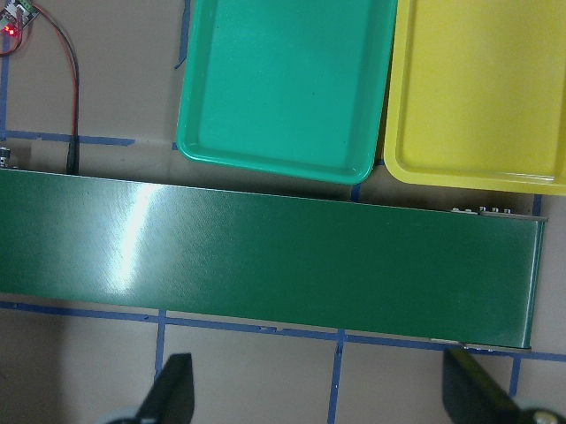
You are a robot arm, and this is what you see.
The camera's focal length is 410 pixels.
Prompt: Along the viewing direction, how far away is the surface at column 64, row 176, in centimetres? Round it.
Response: around 49 centimetres

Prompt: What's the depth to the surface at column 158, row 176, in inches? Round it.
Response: around 22 inches

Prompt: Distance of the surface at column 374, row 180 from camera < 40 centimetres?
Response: no

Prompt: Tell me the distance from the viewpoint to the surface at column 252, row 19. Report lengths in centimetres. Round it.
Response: around 54 centimetres

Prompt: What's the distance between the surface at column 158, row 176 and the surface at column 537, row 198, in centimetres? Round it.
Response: around 50 centimetres

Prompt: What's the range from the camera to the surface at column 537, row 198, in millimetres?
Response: around 536 millimetres

